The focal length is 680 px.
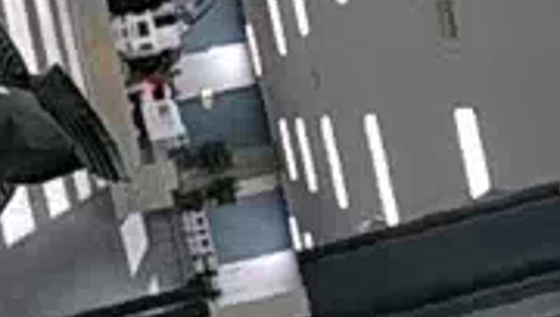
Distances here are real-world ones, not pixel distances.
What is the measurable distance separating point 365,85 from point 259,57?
10.141 feet

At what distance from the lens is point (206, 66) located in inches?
351.12

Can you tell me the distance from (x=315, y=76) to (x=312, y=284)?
6.091 metres

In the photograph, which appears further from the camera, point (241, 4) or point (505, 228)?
point (241, 4)

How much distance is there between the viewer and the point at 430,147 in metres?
4.899

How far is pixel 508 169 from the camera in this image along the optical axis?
383.2 centimetres

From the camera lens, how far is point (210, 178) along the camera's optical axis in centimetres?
898.3

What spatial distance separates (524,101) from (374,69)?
2.394 metres

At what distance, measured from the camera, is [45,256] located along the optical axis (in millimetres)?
3361

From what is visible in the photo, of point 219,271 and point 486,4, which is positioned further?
point 219,271

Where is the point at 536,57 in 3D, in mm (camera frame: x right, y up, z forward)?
(1214, 485, 3253)

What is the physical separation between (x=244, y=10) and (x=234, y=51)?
56.2 cm

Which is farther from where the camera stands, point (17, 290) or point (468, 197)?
point (468, 197)

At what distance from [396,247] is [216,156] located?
24.391ft

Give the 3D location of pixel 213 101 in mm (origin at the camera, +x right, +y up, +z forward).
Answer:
(-906, 778, 8959)

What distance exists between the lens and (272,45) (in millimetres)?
8624

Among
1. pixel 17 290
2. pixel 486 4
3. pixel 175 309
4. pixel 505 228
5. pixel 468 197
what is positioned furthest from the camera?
pixel 468 197

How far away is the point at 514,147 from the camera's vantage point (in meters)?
3.717

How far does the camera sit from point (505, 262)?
163.6 centimetres

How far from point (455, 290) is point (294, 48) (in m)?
6.553

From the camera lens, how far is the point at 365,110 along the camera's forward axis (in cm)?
638.4

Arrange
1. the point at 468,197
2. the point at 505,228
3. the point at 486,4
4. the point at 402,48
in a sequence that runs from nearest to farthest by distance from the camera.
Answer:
the point at 505,228
the point at 486,4
the point at 468,197
the point at 402,48

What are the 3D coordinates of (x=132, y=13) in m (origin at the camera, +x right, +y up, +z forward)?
(-1.585, 1.551, 7.044)
